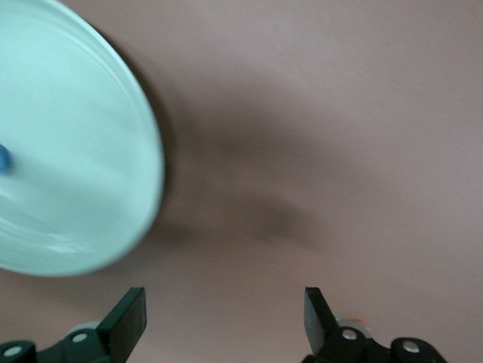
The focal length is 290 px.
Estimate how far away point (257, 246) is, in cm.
24.5
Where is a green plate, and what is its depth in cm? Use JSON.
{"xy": [90, 228], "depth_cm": 23.4}
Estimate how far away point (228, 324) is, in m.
0.278
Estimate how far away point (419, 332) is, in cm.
27.3
